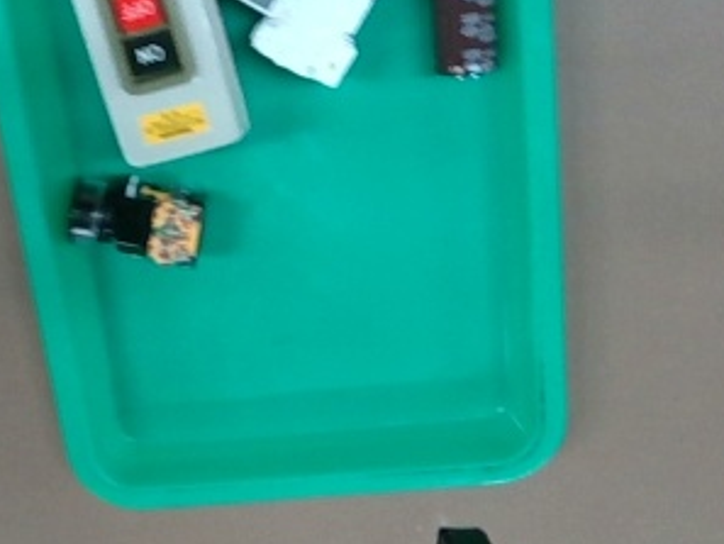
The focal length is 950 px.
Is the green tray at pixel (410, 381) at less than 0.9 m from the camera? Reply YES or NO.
YES.

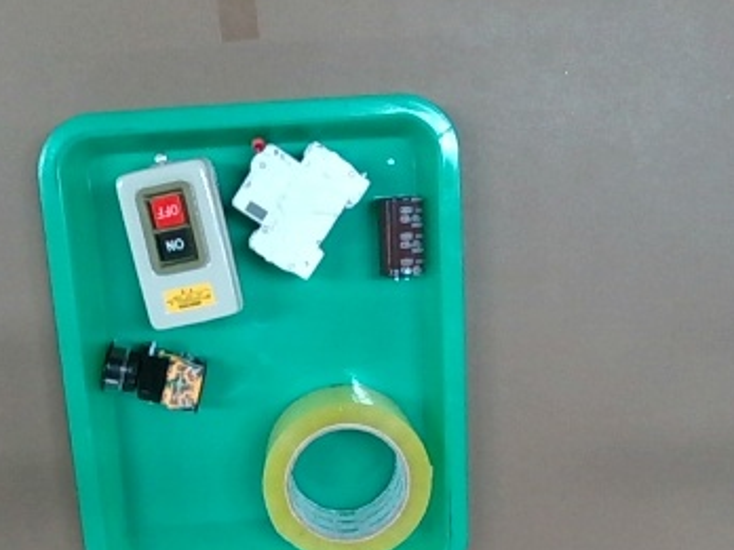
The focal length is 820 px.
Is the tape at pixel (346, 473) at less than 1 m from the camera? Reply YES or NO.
YES.

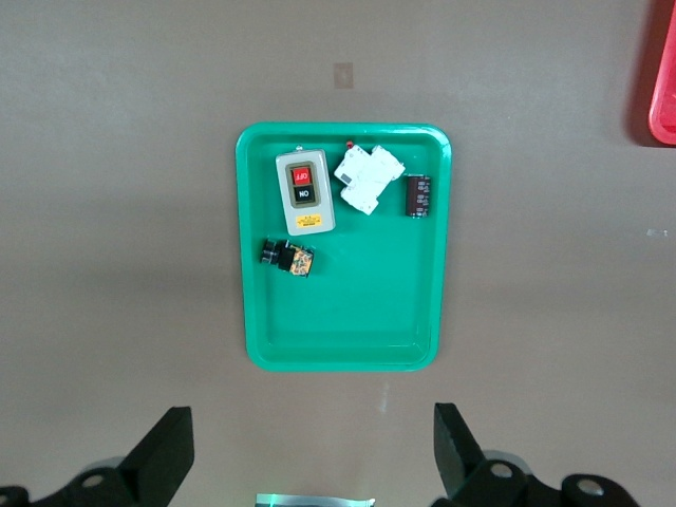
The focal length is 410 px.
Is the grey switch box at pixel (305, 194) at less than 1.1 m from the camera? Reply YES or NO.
YES.

